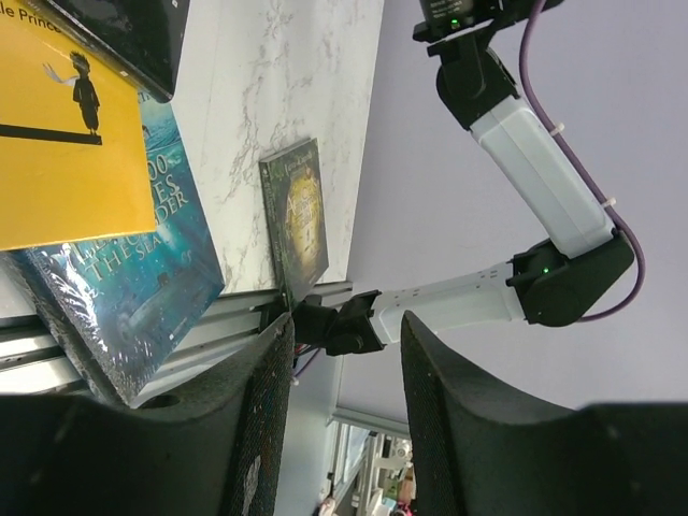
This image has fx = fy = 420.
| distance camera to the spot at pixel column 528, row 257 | 49 cm |
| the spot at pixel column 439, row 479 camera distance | 8 cm |
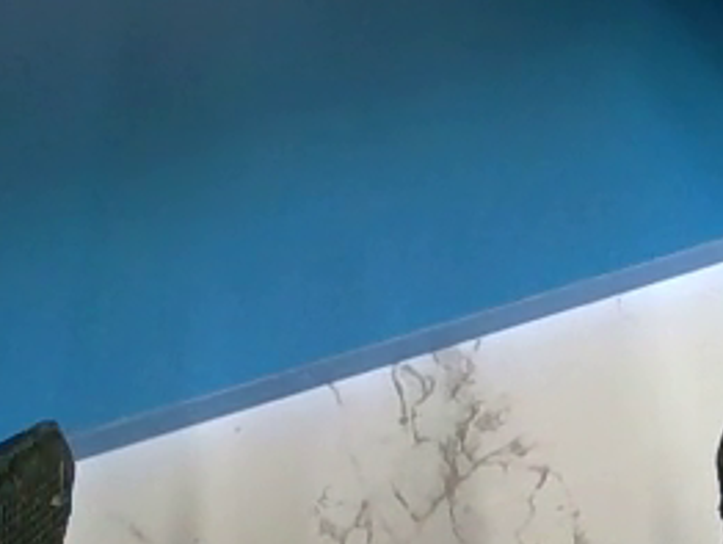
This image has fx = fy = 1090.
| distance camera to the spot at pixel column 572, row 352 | 24 cm |
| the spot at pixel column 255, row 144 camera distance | 25 cm |
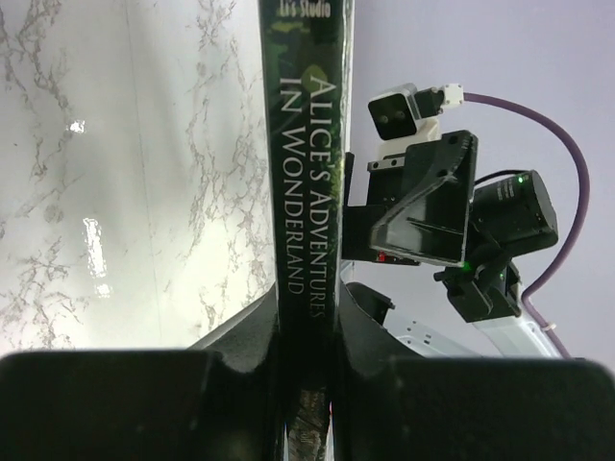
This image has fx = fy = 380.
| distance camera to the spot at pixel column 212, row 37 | 37 cm |
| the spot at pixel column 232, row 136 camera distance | 42 cm |
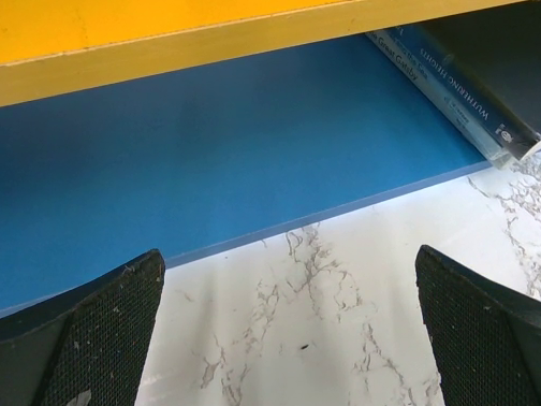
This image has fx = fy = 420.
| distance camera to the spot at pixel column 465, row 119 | 23 cm |
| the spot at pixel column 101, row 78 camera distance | 11 cm |
